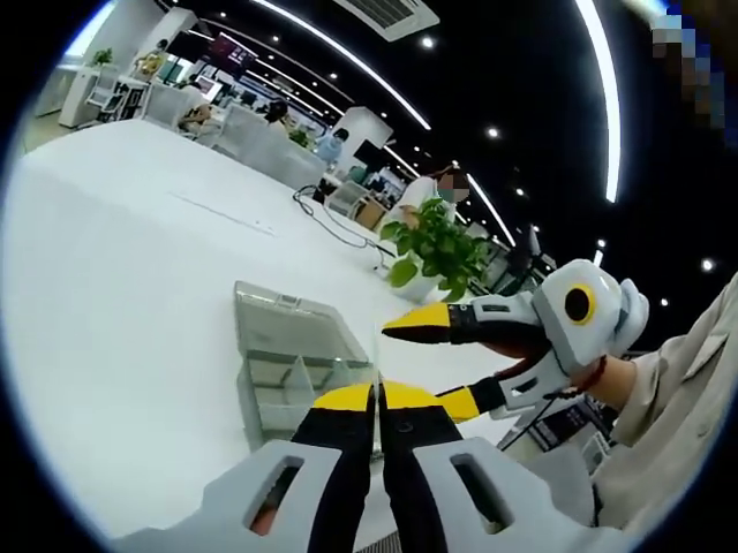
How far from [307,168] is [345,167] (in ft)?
12.313

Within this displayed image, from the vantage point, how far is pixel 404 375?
1.288 feet

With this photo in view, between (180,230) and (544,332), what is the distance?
486mm

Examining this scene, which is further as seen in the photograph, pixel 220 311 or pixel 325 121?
pixel 325 121

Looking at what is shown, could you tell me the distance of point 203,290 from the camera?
0.828 ft

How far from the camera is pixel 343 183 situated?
2832mm

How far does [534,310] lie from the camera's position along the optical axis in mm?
170

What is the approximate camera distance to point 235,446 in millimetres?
137

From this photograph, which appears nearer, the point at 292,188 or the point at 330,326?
the point at 330,326

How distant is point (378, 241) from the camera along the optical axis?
1259 mm

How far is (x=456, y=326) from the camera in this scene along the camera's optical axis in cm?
16.3

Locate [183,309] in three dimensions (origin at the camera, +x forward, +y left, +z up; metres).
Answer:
(0.208, 0.213, -0.038)

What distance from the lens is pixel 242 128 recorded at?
1.449 m

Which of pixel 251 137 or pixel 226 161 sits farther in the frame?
pixel 251 137

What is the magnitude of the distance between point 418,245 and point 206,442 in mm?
670

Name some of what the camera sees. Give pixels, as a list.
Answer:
- white table (103,264)
- clear plastic box (288,357)

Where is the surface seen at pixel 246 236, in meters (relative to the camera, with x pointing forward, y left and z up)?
(0.431, 0.255, 0.077)

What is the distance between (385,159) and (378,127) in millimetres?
1939
